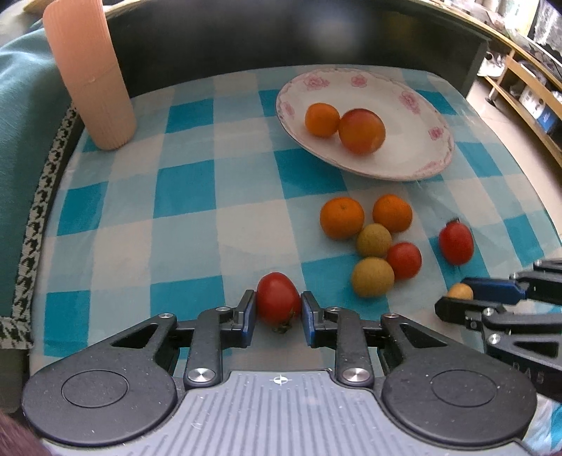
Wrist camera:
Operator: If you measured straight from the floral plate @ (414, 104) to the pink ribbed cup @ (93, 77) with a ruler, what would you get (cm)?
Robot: Around 34.1 centimeters.
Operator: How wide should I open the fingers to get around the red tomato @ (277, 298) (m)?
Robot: Around 0.029 meters.
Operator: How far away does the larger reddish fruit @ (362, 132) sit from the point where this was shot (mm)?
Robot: Around 206 millimeters.
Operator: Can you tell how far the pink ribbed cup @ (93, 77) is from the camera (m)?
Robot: Around 0.161 meters.
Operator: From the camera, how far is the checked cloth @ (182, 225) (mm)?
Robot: Around 201 millimeters.
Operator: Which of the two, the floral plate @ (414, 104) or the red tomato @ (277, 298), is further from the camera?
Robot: The floral plate.
